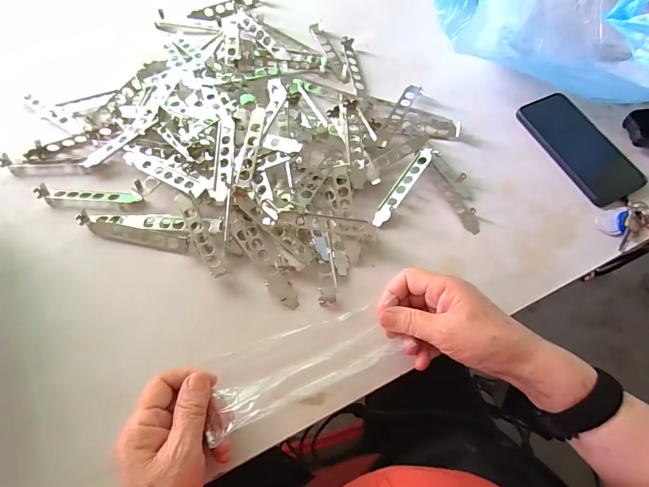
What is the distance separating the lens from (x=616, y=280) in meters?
1.09

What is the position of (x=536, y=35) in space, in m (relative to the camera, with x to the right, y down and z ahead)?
(0.301, -0.295, 0.524)

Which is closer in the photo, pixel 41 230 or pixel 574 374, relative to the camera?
pixel 574 374

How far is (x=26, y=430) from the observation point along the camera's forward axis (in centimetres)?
33.5

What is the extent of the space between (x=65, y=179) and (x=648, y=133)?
0.73 m

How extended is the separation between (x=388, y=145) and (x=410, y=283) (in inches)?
7.86

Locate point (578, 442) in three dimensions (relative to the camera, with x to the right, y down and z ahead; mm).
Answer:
(213, 167, 310)

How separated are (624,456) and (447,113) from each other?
0.41 metres

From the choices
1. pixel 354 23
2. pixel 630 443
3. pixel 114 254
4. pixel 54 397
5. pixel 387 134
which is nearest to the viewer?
pixel 630 443

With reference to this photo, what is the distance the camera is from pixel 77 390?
1.195 ft

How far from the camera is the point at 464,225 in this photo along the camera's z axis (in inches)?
17.15

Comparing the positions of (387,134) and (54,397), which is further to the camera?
(387,134)

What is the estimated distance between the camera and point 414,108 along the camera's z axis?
0.50 metres

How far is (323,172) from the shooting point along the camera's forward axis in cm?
44.8

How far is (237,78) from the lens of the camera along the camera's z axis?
0.51 m

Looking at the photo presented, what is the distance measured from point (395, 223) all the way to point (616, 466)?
28.3 cm

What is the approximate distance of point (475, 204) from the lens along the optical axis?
0.45 metres

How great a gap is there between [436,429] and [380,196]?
11.64 inches

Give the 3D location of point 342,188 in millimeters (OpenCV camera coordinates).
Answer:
(21, -65, 440)

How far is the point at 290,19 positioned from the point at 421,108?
26.3 cm

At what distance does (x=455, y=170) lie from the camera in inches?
18.18

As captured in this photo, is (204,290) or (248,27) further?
(248,27)

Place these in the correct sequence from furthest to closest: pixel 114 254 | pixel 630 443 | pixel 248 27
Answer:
1. pixel 248 27
2. pixel 114 254
3. pixel 630 443
